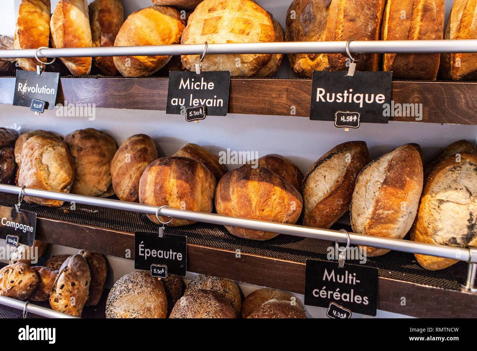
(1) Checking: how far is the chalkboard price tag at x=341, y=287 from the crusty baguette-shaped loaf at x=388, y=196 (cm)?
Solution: About 19.8 centimetres
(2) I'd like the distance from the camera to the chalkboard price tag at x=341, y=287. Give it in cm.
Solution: About 79.2 centimetres
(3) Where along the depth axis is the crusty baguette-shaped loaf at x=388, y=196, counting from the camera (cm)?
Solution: About 78.7 centimetres
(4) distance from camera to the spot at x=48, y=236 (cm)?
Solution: About 106.4 centimetres
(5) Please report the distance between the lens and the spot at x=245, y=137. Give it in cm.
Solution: About 115.5 centimetres
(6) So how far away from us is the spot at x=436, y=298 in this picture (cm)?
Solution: About 73.9 centimetres
